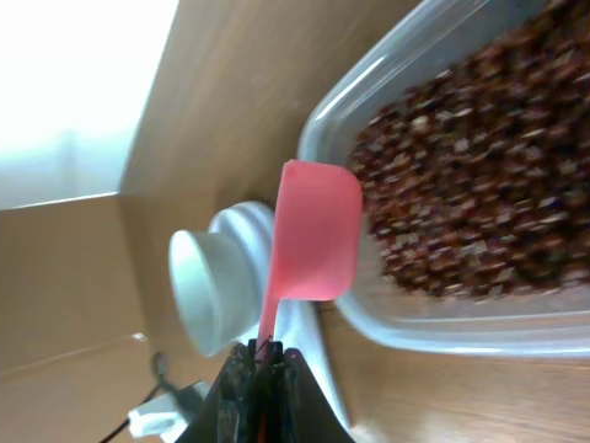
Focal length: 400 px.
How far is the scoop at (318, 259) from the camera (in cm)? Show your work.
Real size ≈ 2.4 cm
Opposite edges: (273, 253), (356, 265)
Apparent size = sqrt((356 - 273)^2 + (265 - 253)^2) = 84 px
Distance from the camera = focal length * real size / apparent size = 400 * 2.4 / 84 = 11.4 cm
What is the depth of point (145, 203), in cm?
87.3
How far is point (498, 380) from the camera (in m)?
0.211
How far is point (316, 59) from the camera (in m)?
0.299
